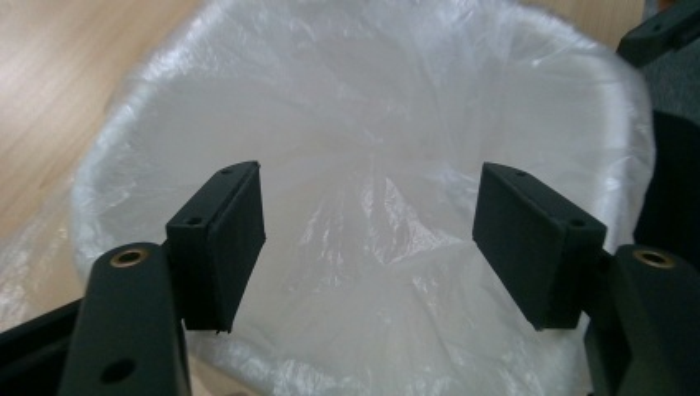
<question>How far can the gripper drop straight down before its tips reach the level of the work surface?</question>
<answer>about 5.4in</answer>
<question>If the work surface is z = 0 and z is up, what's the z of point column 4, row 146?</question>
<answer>about 0.0in</answer>
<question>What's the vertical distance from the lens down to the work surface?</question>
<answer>about 9.3in</answer>
